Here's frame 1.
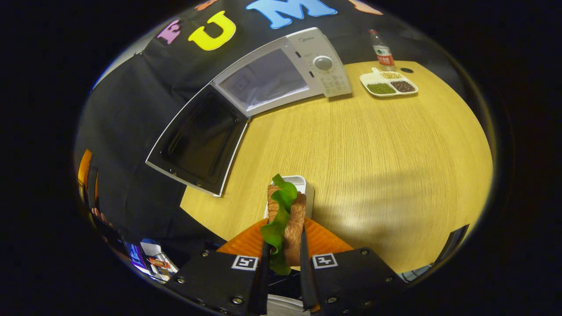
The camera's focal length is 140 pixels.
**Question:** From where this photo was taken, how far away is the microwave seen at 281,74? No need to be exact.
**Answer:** Roughly 375 millimetres from the viewpoint.

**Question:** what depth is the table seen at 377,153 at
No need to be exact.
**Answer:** 219 millimetres from the camera.

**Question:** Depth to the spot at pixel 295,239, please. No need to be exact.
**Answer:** 99 millimetres or so.

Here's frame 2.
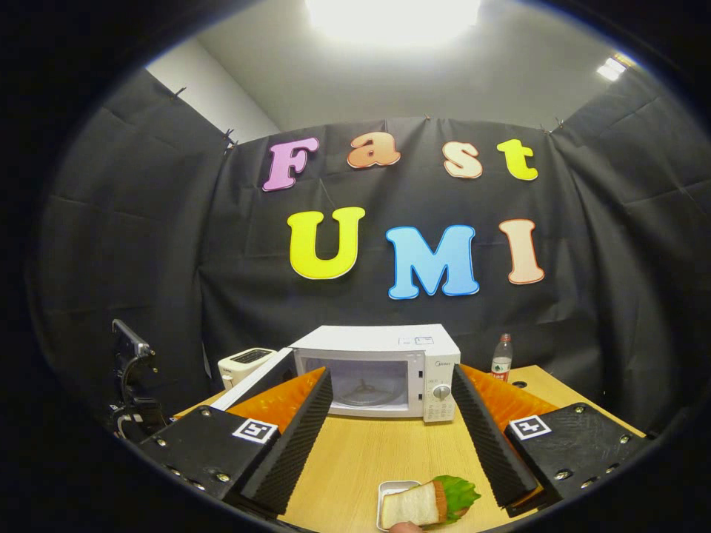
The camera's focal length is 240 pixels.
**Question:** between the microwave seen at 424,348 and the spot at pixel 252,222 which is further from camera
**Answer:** The spot at pixel 252,222.

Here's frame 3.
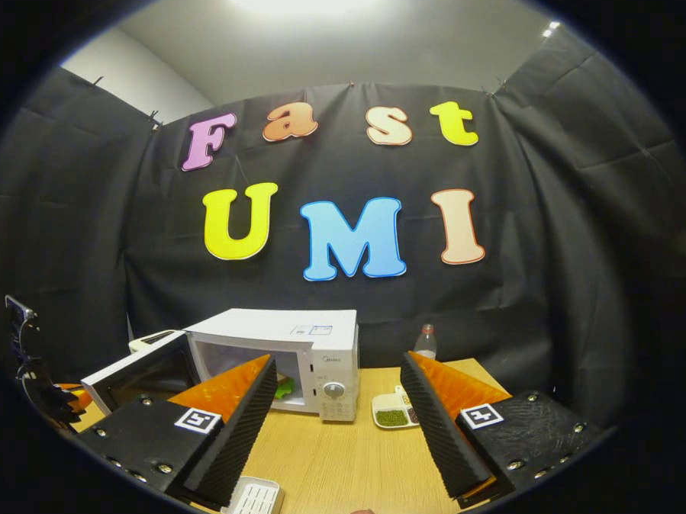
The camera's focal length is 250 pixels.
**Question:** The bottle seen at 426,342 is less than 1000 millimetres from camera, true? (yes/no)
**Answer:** Yes.

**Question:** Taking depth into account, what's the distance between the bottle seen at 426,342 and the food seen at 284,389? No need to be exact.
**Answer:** approx 395 millimetres

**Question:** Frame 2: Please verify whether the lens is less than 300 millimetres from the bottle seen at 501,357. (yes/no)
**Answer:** No.

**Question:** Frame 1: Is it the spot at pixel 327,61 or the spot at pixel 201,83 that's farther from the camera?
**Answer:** It's the spot at pixel 201,83.

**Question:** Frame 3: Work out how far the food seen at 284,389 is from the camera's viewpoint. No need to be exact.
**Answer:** Maybe 514 millimetres.

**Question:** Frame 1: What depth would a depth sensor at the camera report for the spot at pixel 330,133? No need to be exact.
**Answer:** The camera is 299 millimetres from the spot at pixel 330,133.

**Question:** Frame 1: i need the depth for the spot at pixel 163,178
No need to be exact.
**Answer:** I'd estimate 697 millimetres.

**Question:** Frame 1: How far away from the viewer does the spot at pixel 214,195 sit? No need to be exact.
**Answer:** Close to 364 millimetres.

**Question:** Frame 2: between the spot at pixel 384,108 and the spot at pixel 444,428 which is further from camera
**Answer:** The spot at pixel 384,108 is further.

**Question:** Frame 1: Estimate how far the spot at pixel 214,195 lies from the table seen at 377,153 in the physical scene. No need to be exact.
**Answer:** Best guess: 422 millimetres.

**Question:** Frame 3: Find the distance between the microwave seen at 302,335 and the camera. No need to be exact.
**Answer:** Depth: 491 millimetres.

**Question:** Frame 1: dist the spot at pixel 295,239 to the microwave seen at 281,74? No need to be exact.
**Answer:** About 477 millimetres, straight-line.

